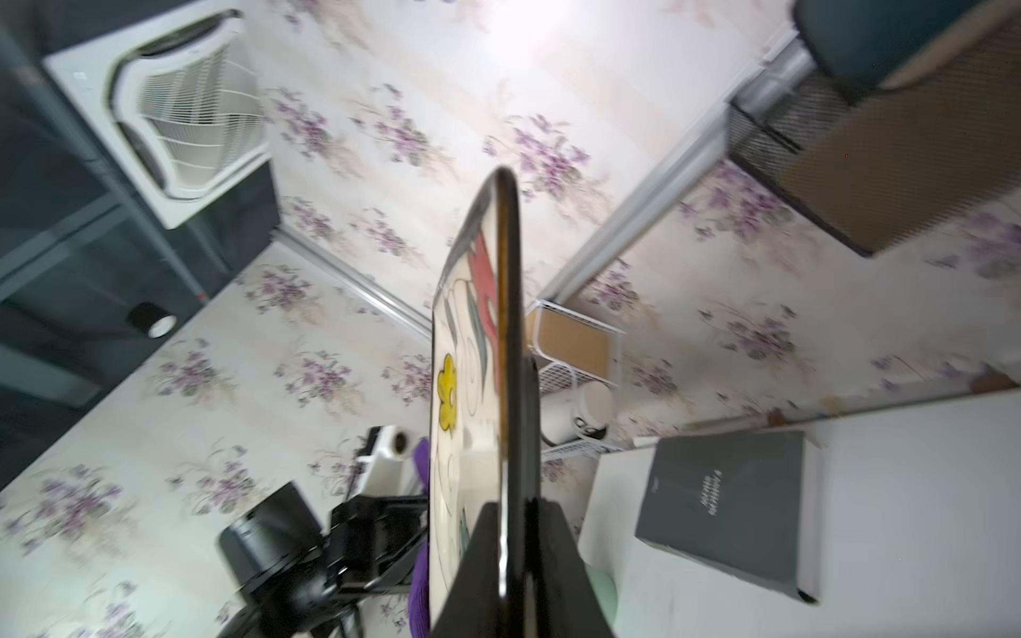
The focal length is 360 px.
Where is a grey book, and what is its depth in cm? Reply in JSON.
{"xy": [731, 490], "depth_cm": 50.3}
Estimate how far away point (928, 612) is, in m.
0.320
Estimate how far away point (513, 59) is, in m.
0.388
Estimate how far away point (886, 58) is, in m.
0.211
